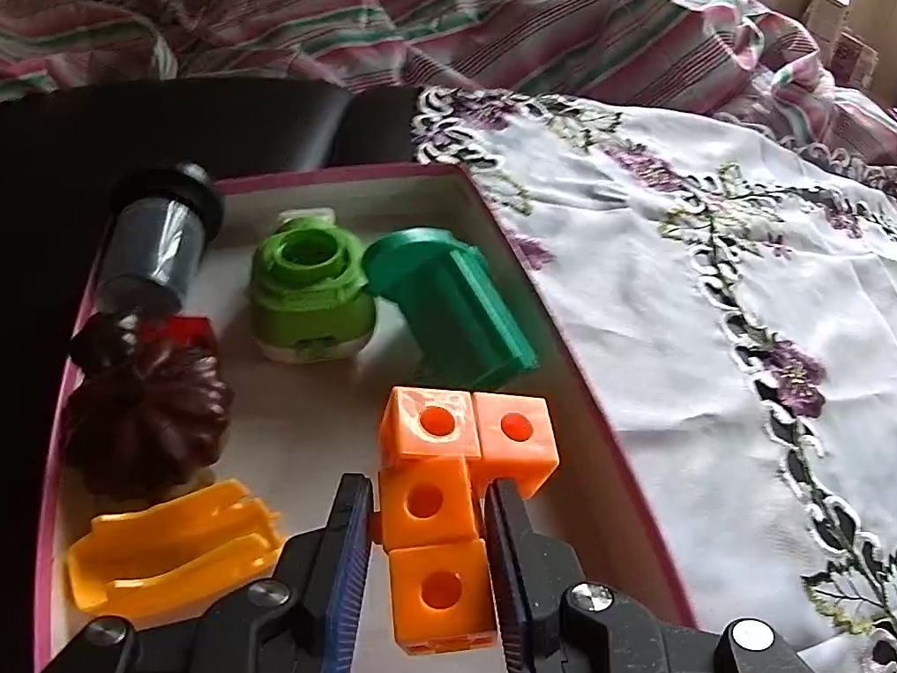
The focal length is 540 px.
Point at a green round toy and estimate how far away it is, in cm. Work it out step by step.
Pixel: (315, 310)
Endpoints: (250, 295), (366, 282)
Apparent size = √((366 - 250)² + (295 - 282)²) = 117 px
Real size ≈ 4.5 cm
Depth = focal length · real size / apparent size = 540 · 4.5 / 117 = 20.8 cm
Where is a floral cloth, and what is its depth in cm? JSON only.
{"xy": [771, 325], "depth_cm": 28.8}
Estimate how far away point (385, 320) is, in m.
0.238
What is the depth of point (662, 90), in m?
0.532
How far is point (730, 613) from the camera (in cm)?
16.3
